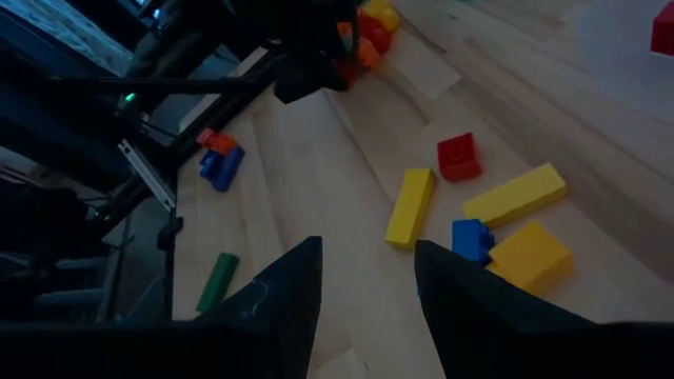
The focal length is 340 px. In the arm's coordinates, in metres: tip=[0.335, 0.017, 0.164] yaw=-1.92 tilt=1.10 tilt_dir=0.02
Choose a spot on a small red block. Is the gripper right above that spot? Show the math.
Small red block: at (457, 148)
Where the gripper would land: (512, 344)
Error right in the image ≈ 0.004 m
Error up in the image ≈ 0.154 m
Image right, in the arm's axes = (cos(yaw), sin(yaw)) = (cos(-1.92), sin(-1.92)) = (-0.342, -0.940)
Image up, in the arm's axes = (-sin(yaw), cos(yaw)) = (0.940, -0.342)
Move = error right * image right + error up * image up = 0.004 * (-0.342, -0.940) + 0.154 * (0.940, -0.342) = (0.143, -0.056) m
Goal = tip + move = (0.335, 0.017) + (0.143, -0.056) = (0.478, -0.039) m
Distance to move = sqrt(0.143^2 + (-0.056)^2) = 0.154 m
Lined up (within 0.02 m)? 0.154 >= 0.02, so no
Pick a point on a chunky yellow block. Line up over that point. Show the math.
Chunky yellow block: at (408, 217)
Where the gripper would land: (512, 344)
Error right in the image ≈ -0.053 m
Error up in the image ≈ 0.108 m
Image right, in the arm's axes = (cos(yaw), sin(yaw)) = (cos(-1.92), sin(-1.92)) = (-0.342, -0.940)
Image up, in the arm's axes = (-sin(yaw), cos(yaw)) = (0.940, -0.342)
Move = error right * image right + error up * image up = -0.053 * (-0.342, -0.940) + 0.108 * (0.940, -0.342) = (0.120, 0.013) m
Goal = tip + move = (0.335, 0.017) + (0.120, 0.013) = (0.455, 0.030) m
Distance to move = sqrt(0.120^2 + 0.013^2) = 0.121 m
Lined up before moving (within 0.02 m)? 0.121 >= 0.02, so no
